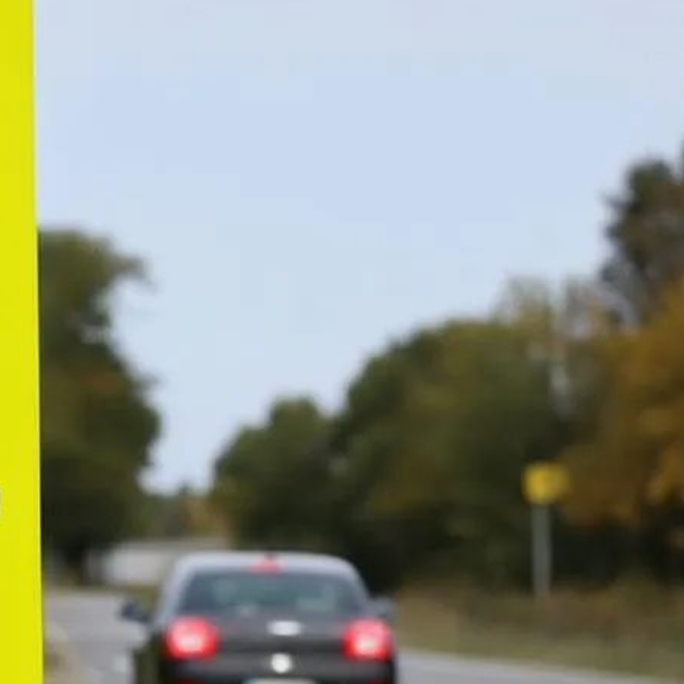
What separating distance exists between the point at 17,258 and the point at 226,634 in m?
17.1

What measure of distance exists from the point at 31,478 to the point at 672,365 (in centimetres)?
6836

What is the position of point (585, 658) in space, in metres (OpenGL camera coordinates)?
(3.71, -4.82, -43.25)

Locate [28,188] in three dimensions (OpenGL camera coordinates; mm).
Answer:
(-269, 132, -2434)

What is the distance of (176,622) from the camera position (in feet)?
64.1

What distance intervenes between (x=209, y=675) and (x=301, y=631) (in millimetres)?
701

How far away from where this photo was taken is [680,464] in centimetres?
7028

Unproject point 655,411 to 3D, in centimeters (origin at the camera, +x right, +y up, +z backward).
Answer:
(776, -173, -7089)

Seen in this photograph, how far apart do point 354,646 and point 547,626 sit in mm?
37001

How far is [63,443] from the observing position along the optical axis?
35.8 metres

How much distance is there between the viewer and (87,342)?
40866mm

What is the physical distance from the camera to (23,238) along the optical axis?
2.41 metres

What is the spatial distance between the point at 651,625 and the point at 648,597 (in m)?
7.22

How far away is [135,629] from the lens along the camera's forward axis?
58.1m

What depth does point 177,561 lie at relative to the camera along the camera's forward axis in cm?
2165

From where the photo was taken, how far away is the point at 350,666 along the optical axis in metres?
19.3

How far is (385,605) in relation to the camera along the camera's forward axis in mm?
20387
